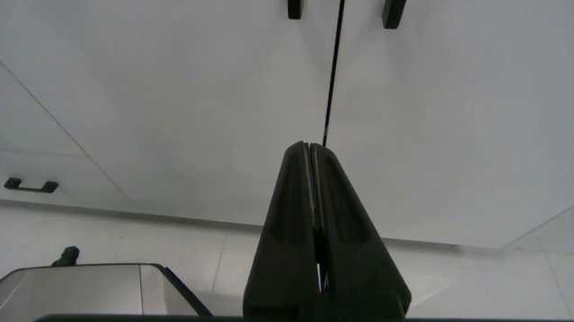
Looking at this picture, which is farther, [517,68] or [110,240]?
[110,240]

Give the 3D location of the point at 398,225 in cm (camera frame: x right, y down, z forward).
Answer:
(25.0, 14.5, 66.4)

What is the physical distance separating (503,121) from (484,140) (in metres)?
0.040

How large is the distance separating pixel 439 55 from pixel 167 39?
272 millimetres

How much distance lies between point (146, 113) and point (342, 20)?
283 mm

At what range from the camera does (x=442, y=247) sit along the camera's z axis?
734mm

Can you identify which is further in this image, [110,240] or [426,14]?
[110,240]

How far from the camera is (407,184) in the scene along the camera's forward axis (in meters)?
0.510

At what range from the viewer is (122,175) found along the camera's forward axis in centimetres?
57.0

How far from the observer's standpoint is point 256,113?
0.386m

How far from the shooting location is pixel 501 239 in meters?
0.616

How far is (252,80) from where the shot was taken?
0.338 m

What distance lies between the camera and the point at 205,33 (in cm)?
28.9

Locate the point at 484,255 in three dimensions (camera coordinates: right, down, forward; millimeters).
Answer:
(485, 232, 723)

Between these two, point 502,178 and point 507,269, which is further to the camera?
point 507,269

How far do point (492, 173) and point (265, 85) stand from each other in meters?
0.372

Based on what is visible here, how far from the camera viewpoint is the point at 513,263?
0.714 metres

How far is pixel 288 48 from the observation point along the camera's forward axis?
11.70 inches

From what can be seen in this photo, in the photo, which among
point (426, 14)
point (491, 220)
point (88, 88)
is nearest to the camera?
point (426, 14)

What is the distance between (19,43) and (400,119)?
0.440m

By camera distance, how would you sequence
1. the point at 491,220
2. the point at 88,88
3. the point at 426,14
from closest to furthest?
the point at 426,14 < the point at 88,88 < the point at 491,220

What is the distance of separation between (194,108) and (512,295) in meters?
0.797

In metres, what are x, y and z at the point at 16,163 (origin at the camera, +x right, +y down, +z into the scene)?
(-0.517, 0.004, 0.563)
